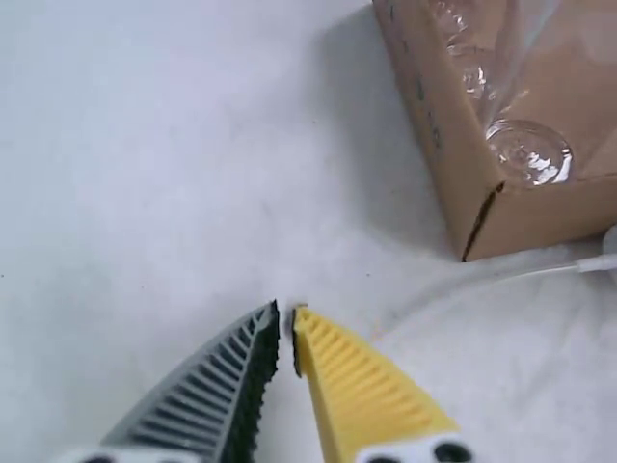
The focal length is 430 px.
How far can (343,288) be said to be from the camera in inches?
6.47

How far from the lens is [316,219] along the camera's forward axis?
0.18 meters

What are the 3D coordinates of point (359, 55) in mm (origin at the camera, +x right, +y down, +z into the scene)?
(26, -91, 224)

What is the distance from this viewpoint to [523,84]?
19.3 centimetres

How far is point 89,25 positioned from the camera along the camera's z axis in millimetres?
268

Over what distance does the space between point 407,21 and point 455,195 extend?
7.7 centimetres

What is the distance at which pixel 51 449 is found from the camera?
152 millimetres

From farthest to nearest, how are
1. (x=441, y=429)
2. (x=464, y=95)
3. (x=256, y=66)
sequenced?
(x=256, y=66), (x=464, y=95), (x=441, y=429)

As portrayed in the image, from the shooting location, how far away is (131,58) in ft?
0.81

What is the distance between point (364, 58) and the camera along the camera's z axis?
222mm

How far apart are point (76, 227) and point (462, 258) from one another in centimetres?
16.4

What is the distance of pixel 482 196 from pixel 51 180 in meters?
0.20

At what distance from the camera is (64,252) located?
18.7 centimetres

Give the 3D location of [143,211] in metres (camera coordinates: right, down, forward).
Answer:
(-0.074, -0.010, 0.194)

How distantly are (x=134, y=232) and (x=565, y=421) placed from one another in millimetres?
175

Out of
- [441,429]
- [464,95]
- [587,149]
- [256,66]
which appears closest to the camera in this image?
[441,429]

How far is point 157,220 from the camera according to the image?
0.627 feet

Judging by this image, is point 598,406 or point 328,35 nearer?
point 598,406

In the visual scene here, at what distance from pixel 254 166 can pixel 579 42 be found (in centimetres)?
16.5

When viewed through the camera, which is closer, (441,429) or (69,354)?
(441,429)

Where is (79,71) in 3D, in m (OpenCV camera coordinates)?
(-0.131, -0.092, 0.249)

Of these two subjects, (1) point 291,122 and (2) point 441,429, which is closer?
(2) point 441,429

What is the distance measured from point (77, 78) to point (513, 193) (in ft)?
0.78
